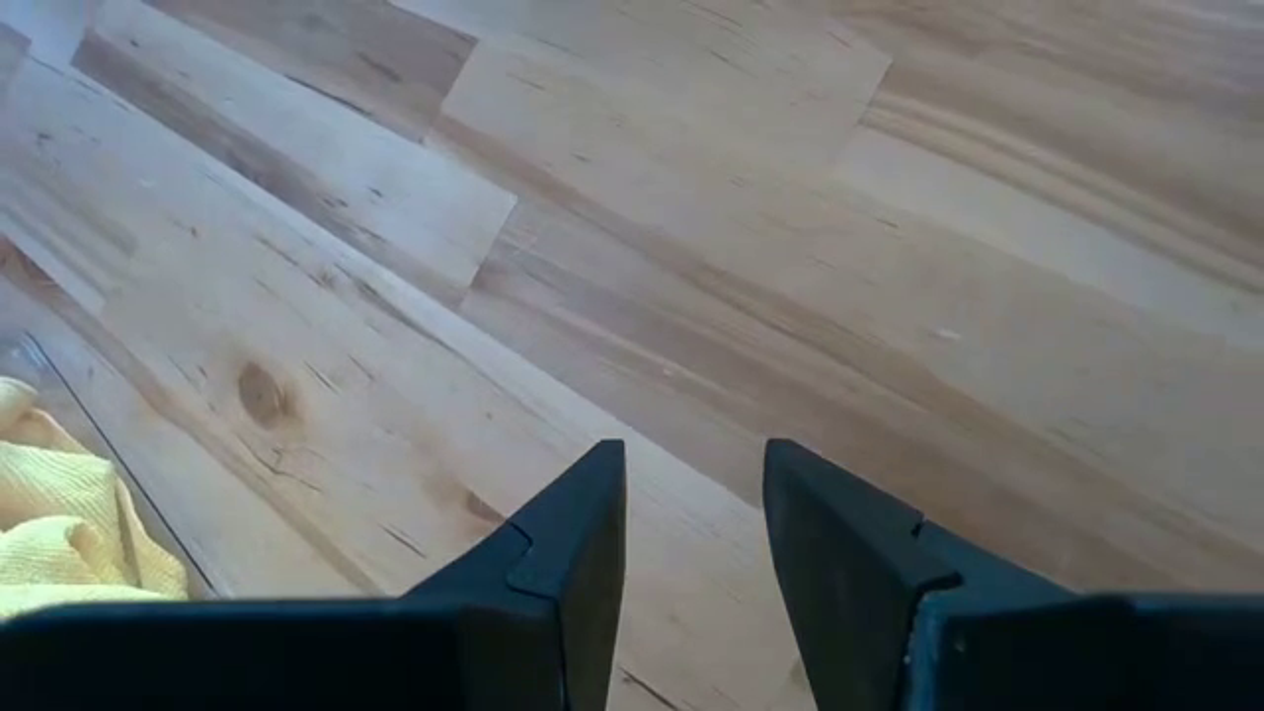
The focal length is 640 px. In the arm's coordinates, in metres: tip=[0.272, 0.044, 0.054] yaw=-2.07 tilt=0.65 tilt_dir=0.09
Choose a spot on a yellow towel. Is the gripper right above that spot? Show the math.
Yellow towel: at (81, 555)
Going straight down, the gripper lands at: (782, 467)
Gap right in the picture ≈ -0.219 m
Gap up in the picture ≈ -0.031 m
Picture right, in the arm's axes = (cos(yaw), sin(yaw)) = (cos(-2.07), sin(-2.07)) = (-0.479, -0.878)
Picture up, in the arm's axes = (-sin(yaw), cos(yaw)) = (0.878, -0.479)
Move = gap right × picture right + gap up × picture up = -0.219 × (-0.479, -0.878) + (-0.031) × (0.878, -0.479) = (0.078, 0.207) m
New position = tip + move = (0.272, 0.044) + (0.078, 0.207) = (0.350, 0.251) m
Distance to move = √(0.078² + 0.207²) = 0.221 m
Lined up (within 0.02 m)? 0.221 ≥ 0.02, so no
